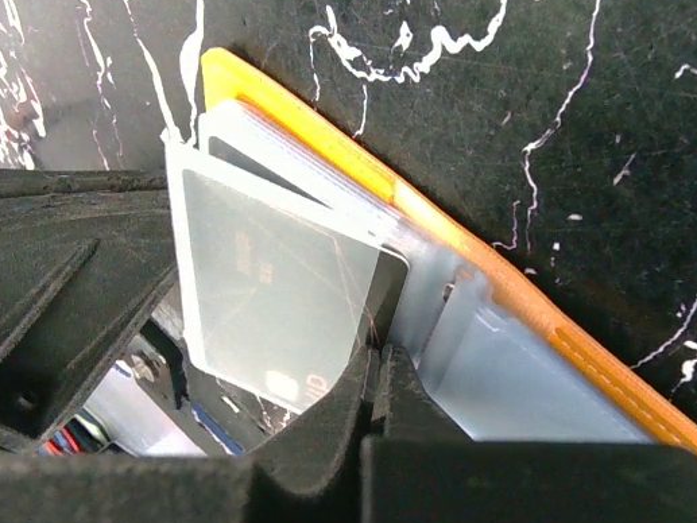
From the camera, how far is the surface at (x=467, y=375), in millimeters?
About 125 millimeters from the camera.

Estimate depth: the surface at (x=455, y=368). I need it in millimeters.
Estimated at 127 millimeters.

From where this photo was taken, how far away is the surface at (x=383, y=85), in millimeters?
Roughly 113 millimeters from the viewpoint.

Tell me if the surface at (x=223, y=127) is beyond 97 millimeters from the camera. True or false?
true

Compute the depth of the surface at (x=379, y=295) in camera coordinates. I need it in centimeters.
It's roughly 13.1 centimeters from the lens.

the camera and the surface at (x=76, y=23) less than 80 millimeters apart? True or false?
false

